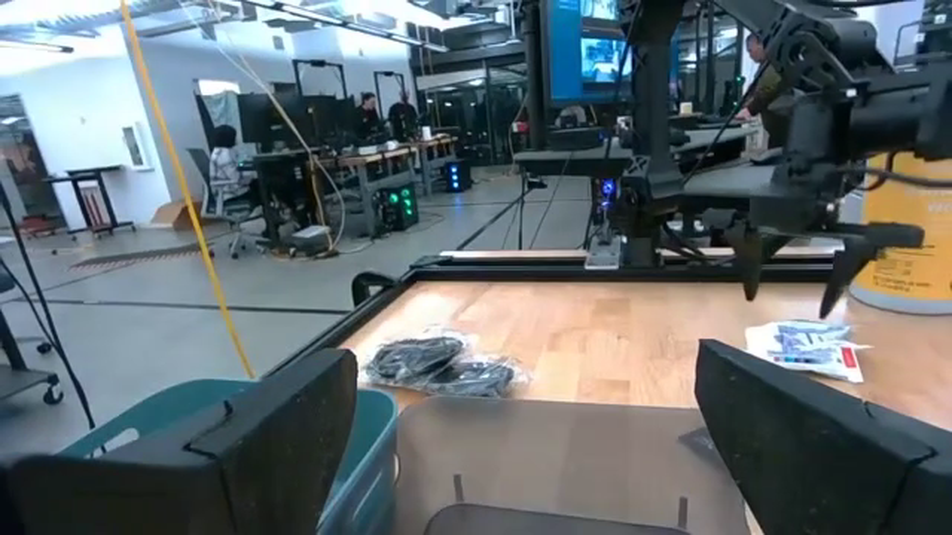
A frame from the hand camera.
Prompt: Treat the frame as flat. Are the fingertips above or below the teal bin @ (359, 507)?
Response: above

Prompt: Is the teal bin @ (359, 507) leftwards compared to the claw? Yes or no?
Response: yes

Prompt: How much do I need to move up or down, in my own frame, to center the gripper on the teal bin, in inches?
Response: 5.8 inches down

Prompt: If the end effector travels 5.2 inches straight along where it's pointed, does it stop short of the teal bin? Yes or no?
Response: no

